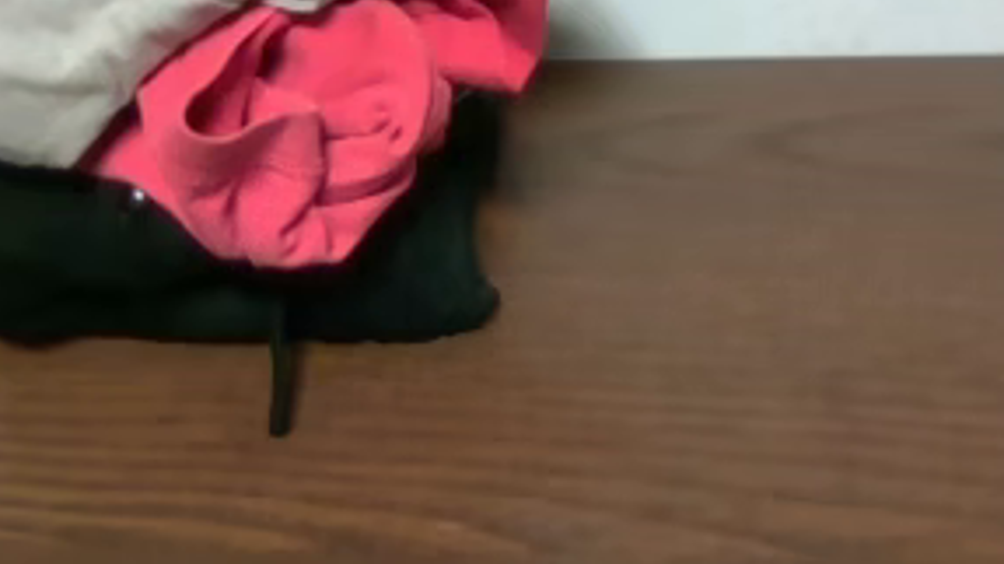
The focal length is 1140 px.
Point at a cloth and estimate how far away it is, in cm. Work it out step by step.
Pixel: (288, 120)
Edge pixels: (261, 8), (416, 170)
Size in pixels = sqrt((416 - 261)**2 + (170 - 8)**2) = 224 px
Real size ~ 6.8 cm
Depth = focal length * real size / size in pixels = 1140 * 6.8 / 224 = 34.6 cm
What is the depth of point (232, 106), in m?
0.35
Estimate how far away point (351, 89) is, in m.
0.36
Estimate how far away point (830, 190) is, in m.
0.49
